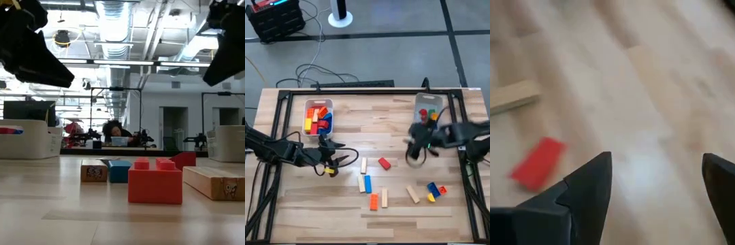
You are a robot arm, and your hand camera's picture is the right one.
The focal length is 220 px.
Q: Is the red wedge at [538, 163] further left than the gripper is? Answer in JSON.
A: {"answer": true}
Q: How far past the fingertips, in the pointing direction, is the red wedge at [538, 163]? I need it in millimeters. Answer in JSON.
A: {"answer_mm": 111}
